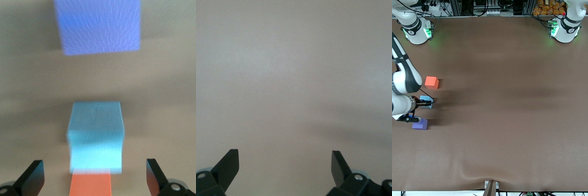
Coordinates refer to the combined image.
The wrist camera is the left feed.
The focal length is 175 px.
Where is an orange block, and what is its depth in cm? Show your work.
Pixel: (91, 190)
Endpoints: (70, 189), (111, 189)
Span in the image = 111 - 70 = 41 px
Physical span ~ 6.2 cm
Depth = focal length * physical span / span in the image = 175 * 6.2 / 41 = 26.5 cm
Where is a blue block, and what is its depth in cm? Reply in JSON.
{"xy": [96, 139], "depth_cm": 17.9}
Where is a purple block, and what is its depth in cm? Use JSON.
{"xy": [97, 21], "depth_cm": 12.6}
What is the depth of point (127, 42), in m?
0.133
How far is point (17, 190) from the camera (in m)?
0.111
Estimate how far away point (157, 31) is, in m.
0.190
